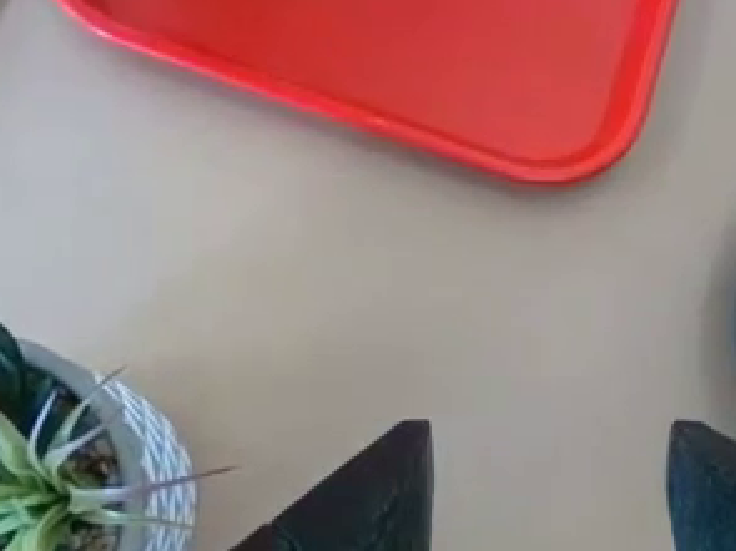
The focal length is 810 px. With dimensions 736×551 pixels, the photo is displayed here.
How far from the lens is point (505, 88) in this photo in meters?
0.48

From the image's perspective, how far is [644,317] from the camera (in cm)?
44.9

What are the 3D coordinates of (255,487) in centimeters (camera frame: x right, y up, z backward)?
(-5.7, -11.0, -42.5)

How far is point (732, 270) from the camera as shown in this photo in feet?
1.50

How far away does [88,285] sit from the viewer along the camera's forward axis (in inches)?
17.76

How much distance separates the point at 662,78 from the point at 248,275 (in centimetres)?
27.9

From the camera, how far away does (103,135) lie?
1.553ft

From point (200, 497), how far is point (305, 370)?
83mm

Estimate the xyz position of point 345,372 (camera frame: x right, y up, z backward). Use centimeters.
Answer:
(-1.1, -5.3, -43.9)

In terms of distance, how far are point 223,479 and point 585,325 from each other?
213 mm

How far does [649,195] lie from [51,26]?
0.36 m

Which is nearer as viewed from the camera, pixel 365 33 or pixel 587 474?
pixel 587 474

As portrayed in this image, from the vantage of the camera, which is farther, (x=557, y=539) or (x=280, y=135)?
(x=280, y=135)

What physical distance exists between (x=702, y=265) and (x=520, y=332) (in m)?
0.12

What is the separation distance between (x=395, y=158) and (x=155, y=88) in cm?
14.0

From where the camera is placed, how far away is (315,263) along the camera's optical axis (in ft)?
1.49

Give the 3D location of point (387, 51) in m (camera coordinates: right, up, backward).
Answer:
(0.014, 0.132, -0.486)

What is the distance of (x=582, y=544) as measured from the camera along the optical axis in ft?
1.37

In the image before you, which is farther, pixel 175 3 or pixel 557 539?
pixel 175 3

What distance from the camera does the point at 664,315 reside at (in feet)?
1.48

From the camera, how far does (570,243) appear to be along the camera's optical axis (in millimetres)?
460
